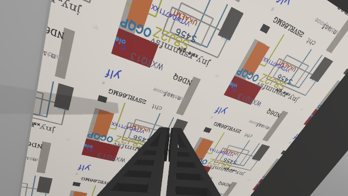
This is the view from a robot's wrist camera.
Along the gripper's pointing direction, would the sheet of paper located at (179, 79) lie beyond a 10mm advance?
yes

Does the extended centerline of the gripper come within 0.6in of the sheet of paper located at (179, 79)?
no

